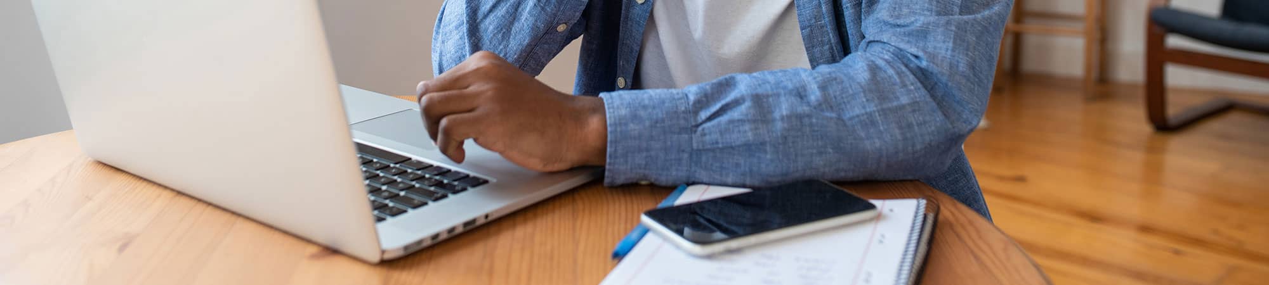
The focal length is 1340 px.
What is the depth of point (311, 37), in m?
0.755
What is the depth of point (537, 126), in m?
0.946
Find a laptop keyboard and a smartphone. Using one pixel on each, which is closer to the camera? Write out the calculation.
Laptop keyboard: pixel (407, 181), depth ≈ 95.4 cm
Smartphone: pixel (756, 215), depth ≈ 84.0 cm
Comparison: 84.0 < 95.4
Closer to the camera: smartphone
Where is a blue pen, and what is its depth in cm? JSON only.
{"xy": [641, 229], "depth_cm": 83.7}
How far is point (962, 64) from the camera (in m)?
0.977
